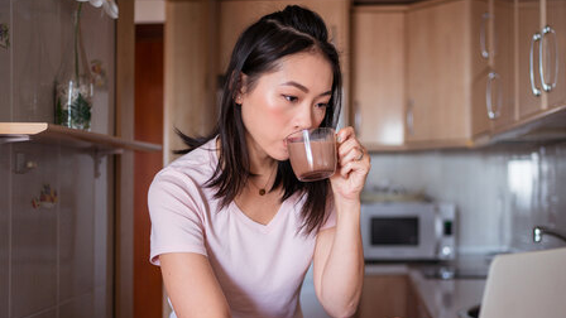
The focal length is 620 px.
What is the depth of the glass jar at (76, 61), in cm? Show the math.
Edge pixels: (79, 2), (71, 128)
Actual size: about 31.6 cm
Size in pixels = sqrt((79 - 71)^2 + (128 - 2)^2) = 126 px
Depth = focal length * actual size / size in pixels = 620 * 31.6 / 126 = 155.5 cm
